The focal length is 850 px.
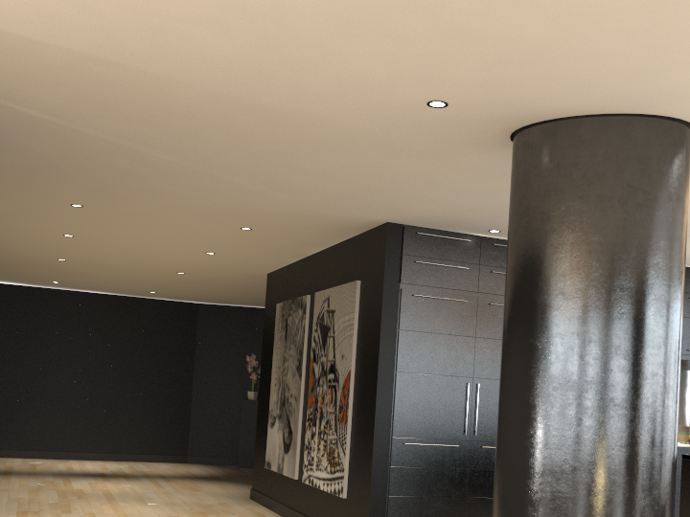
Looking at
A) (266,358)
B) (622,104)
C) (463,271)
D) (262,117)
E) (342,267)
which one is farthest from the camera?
(266,358)

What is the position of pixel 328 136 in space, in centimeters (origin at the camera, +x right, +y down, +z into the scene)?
(-9, -67, 481)

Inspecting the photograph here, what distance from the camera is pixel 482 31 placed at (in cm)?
336

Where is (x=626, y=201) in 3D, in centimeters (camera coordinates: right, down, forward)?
(134, -27, 405)

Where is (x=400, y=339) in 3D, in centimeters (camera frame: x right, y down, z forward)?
(45, 65, 680)

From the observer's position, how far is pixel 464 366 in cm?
697

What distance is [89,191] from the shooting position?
21.8 ft

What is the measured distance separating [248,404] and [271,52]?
10943mm

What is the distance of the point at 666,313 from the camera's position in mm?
3978

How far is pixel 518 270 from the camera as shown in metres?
4.28

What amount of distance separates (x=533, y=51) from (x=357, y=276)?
4082 mm

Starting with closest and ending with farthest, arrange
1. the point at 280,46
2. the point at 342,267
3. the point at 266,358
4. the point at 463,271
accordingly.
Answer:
1. the point at 280,46
2. the point at 463,271
3. the point at 342,267
4. the point at 266,358

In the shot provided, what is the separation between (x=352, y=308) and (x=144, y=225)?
208 centimetres

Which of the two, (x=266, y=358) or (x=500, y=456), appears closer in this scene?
(x=500, y=456)

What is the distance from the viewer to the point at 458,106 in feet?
13.7

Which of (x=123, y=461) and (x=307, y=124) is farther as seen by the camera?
(x=123, y=461)

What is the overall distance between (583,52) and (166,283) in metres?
9.44

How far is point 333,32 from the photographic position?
11.4ft

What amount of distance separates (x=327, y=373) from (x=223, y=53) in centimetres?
446

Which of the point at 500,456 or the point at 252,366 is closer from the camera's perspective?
the point at 500,456

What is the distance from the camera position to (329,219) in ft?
23.0

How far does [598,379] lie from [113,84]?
2.73 m

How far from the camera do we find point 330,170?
552 centimetres
